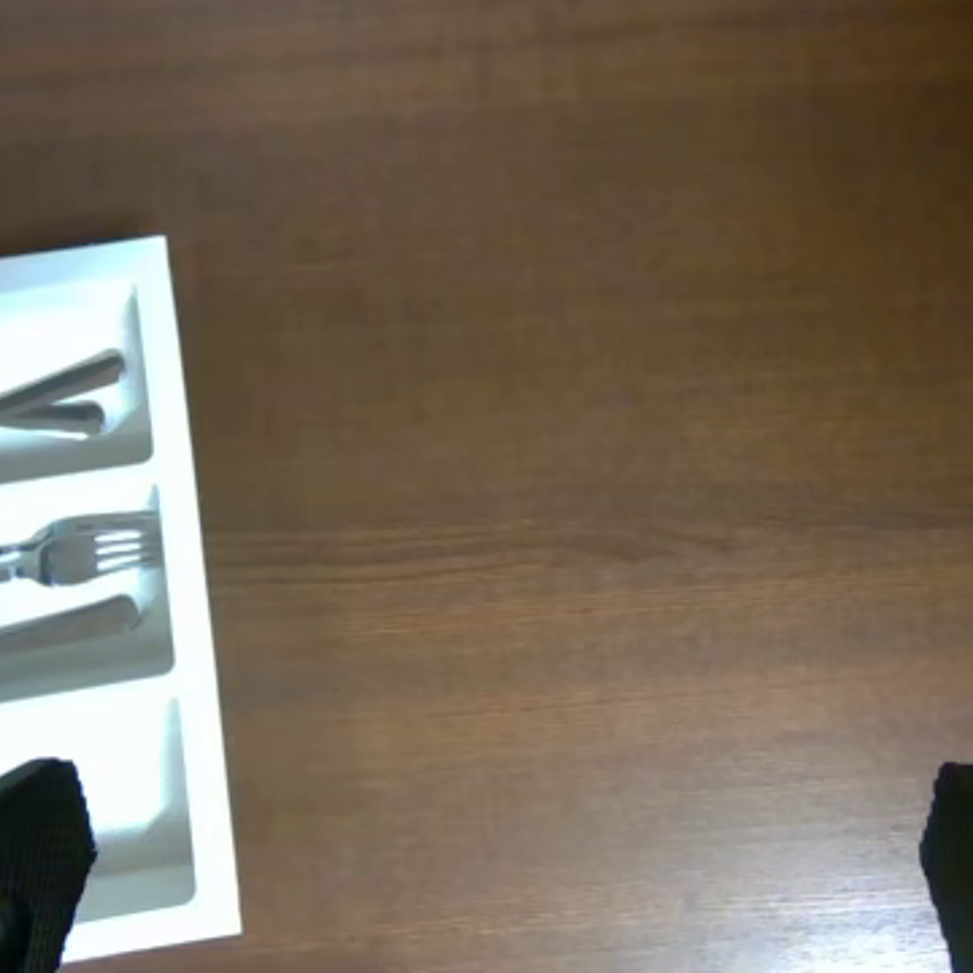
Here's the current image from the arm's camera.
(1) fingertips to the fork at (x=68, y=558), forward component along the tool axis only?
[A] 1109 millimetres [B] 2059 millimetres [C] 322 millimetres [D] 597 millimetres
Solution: C
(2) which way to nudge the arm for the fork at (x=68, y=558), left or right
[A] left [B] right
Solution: A
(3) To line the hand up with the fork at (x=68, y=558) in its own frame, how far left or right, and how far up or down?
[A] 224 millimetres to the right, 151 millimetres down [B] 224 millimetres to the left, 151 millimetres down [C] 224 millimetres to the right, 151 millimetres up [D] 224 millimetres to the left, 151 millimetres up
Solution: B
